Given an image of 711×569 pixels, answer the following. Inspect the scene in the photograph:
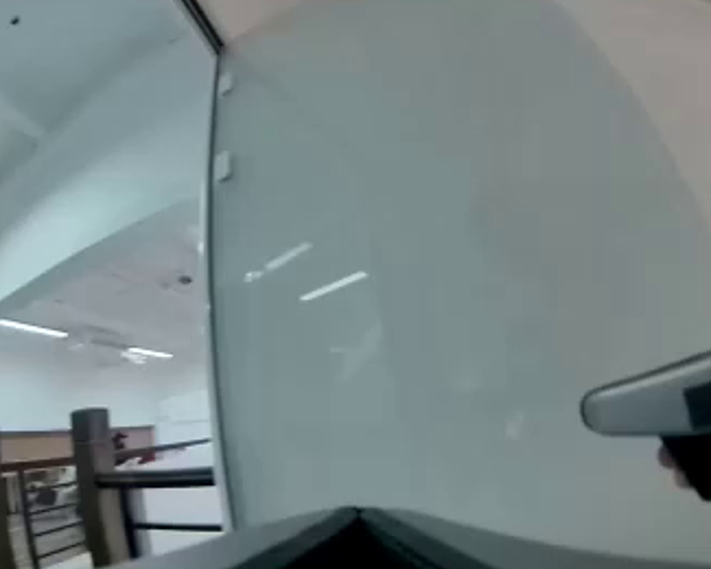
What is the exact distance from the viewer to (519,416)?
0.436 m

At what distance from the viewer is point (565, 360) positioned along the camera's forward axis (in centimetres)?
45.1

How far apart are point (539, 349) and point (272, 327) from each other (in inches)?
17.56

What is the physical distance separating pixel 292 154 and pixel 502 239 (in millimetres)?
444

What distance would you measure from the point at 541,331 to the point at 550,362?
0.049 m

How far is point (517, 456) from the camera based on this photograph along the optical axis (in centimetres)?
41.8

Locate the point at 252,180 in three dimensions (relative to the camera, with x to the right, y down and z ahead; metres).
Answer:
(-0.217, -0.228, 0.695)

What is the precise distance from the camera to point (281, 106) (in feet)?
2.414

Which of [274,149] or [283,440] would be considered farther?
[274,149]

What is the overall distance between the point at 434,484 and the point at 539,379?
0.225 metres

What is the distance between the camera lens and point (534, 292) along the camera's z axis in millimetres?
492

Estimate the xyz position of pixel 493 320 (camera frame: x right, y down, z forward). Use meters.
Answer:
(0.212, 0.051, 0.489)

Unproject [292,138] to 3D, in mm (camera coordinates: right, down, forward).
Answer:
(-132, -315, 692)

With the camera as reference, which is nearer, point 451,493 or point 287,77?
point 451,493

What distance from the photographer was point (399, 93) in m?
0.669

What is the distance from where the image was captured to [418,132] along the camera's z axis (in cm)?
62.5

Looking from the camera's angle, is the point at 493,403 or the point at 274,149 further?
the point at 274,149

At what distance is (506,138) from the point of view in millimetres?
584

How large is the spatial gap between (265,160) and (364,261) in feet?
1.107

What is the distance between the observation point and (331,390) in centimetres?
51.2

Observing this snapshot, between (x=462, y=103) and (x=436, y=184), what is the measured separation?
0.208 metres
